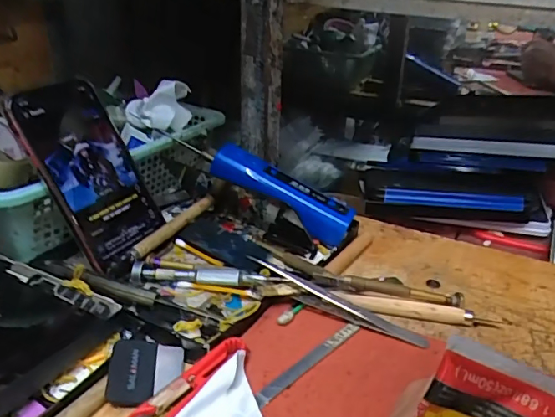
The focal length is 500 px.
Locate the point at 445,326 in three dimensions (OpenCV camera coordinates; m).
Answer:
(0.116, 0.081, 0.342)

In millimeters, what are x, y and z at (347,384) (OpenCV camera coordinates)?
(41, 103, 291)

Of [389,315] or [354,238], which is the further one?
[354,238]

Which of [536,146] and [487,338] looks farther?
[536,146]

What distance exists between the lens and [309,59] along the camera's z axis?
0.841m

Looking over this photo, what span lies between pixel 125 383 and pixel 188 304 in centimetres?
8.1

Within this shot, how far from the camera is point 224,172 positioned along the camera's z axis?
1.407 ft

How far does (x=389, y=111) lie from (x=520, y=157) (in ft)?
1.167

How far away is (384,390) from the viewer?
0.943 ft

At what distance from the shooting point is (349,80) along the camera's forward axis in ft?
2.848

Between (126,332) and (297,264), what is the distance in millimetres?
127

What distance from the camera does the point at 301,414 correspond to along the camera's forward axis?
270mm

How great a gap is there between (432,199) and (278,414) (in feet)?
0.965

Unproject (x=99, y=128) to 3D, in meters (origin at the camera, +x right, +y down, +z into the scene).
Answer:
(-0.133, -0.060, 0.382)

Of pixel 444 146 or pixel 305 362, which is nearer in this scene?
pixel 305 362

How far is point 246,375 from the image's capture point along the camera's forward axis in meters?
0.292

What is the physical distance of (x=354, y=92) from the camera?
2.863 feet

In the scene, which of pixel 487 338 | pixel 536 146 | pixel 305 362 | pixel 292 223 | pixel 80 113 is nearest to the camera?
pixel 305 362

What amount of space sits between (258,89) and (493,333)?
27.0 centimetres

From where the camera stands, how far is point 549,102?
0.630 meters

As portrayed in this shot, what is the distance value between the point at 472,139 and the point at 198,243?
32.2 cm

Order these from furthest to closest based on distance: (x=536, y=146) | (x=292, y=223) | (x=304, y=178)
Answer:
(x=304, y=178) > (x=536, y=146) > (x=292, y=223)

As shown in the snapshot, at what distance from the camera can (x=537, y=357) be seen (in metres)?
0.318
